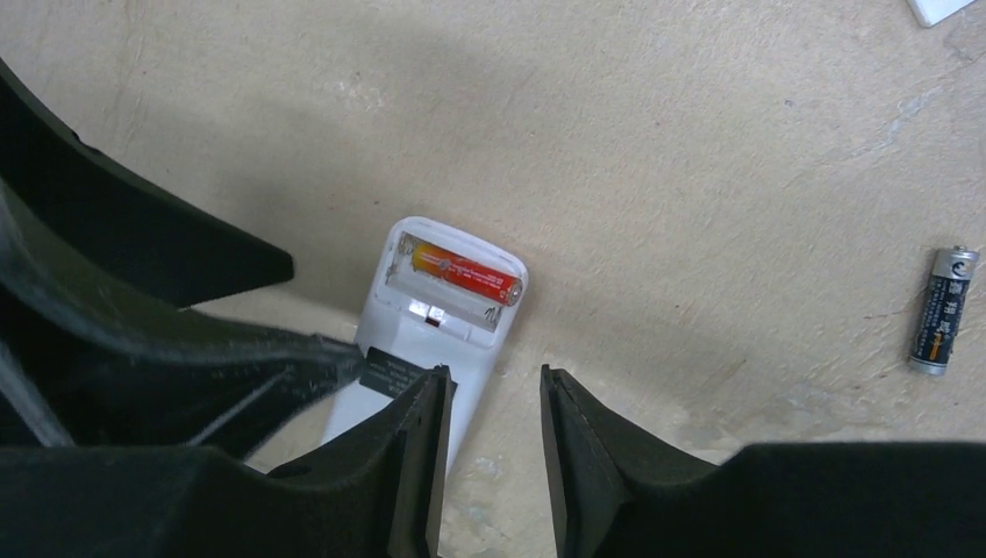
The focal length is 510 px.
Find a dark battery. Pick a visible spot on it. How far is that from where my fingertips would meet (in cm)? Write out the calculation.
Where the fingertips would meet: at (495, 375), depth ≈ 14.8 cm
Dark battery: at (954, 267), depth ≈ 15.9 cm
Forward = object depth - fingertip depth = 15.9 - 14.8 = 1.1 cm
Right of the fingertips ≈ 14.6 cm
Down from the fingertips ≈ -3.2 cm
Total distance = √(forward² + right² + down²) = √(1.1² + 14.6² + (-3.2)²) = 15.0 cm
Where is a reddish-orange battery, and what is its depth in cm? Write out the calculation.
Location: (440, 262)
Edges: (413, 253), (519, 294)
Span in pixels = √((519 - 413)² + (294 - 253)²) = 114 px
True span ≈ 4.1 cm
Depth = focal length · true span / span in pixels = 510 · 4.1 / 114 = 18.3 cm
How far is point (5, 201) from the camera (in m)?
0.08
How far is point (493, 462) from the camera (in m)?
0.21
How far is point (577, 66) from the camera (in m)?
0.17
